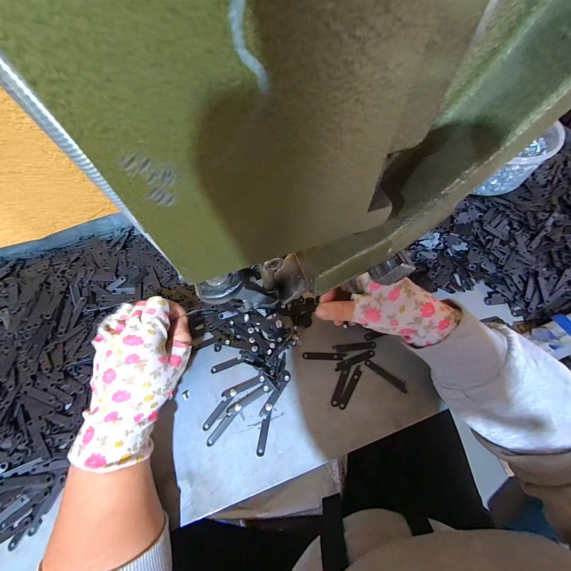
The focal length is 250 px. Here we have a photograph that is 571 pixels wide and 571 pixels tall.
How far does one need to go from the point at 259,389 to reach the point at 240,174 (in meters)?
0.28

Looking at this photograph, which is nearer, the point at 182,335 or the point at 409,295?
the point at 409,295

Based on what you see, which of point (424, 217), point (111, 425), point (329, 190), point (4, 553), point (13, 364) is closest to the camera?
point (329, 190)

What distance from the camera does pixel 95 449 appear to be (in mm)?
206

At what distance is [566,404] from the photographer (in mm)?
221

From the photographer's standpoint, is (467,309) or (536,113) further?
(467,309)

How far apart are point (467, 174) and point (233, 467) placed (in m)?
0.32

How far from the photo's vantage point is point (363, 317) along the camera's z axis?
0.25m

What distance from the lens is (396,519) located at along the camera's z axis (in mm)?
338

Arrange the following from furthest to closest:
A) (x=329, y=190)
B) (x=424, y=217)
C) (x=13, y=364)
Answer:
(x=13, y=364) → (x=424, y=217) → (x=329, y=190)

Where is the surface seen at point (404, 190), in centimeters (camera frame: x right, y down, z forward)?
(5.9, -4.7, 12.4)

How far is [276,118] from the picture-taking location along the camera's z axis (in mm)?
60

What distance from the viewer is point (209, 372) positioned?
1.021 ft

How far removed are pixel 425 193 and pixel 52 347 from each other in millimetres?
418

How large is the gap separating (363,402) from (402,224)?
0.780ft

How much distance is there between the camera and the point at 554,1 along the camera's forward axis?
0.08 meters

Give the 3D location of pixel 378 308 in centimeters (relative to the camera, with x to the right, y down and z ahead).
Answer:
(8.9, 2.2, 24.2)

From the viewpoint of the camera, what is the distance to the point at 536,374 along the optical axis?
230mm

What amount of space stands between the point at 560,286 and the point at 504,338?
18.9 cm

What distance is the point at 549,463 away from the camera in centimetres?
22.0

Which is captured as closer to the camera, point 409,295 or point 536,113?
point 536,113

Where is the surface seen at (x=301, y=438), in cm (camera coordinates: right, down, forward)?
(1.8, 16.8, 27.8)

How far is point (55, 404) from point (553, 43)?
18.11 inches
